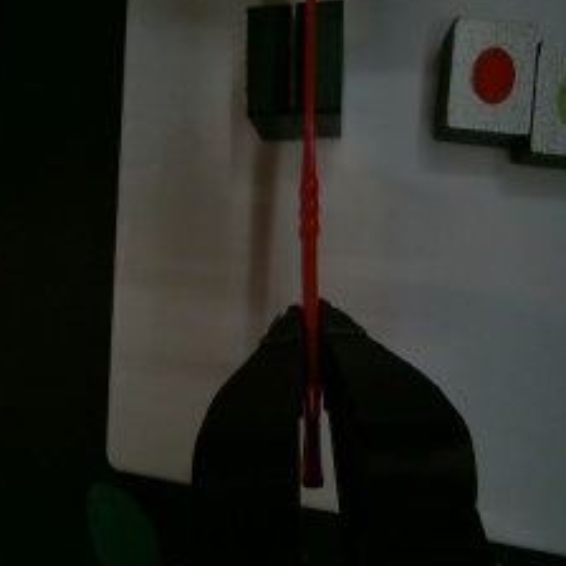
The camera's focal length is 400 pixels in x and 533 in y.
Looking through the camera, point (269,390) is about 8.9 centimetres away.
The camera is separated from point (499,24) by 17.2 centimetres.
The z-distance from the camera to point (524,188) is 19.0 centimetres.
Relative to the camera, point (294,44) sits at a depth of 17.1 centimetres.
